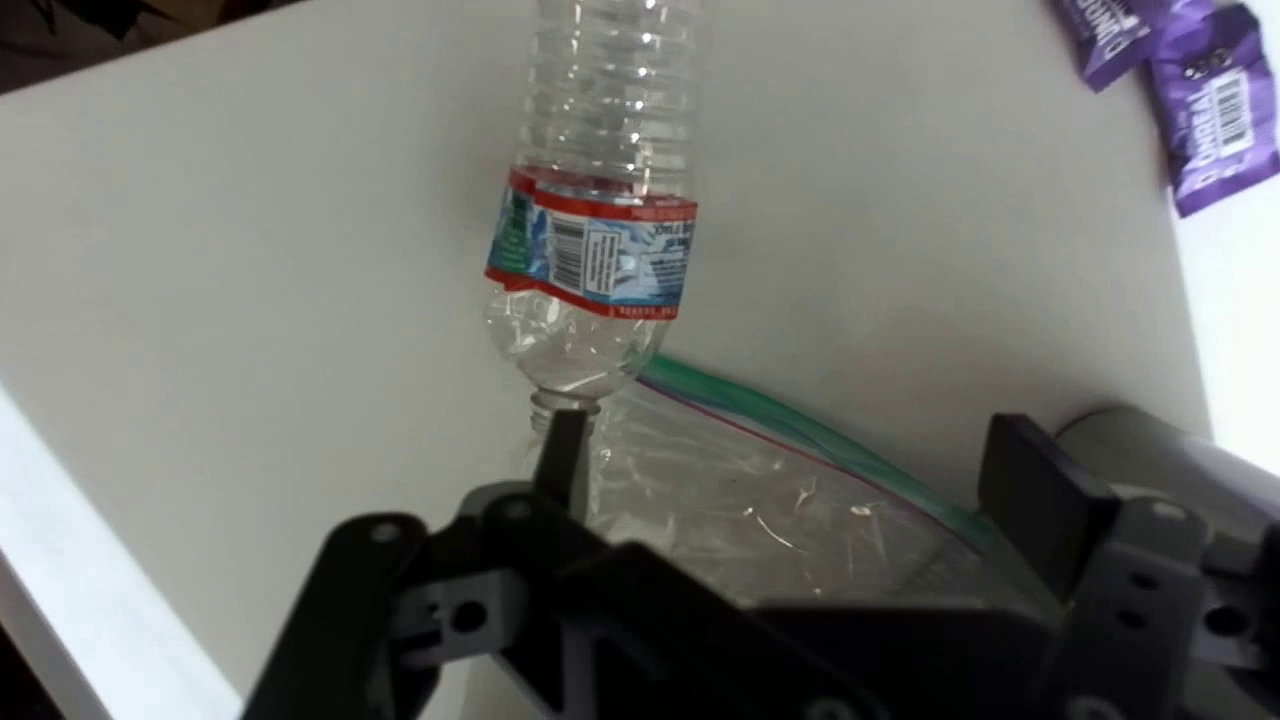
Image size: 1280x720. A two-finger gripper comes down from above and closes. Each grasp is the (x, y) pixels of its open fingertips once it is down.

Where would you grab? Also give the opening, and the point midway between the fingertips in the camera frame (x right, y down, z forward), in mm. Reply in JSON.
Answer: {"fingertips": [[470, 244], [694, 298]], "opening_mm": 89, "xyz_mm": [-23, -35, 285]}

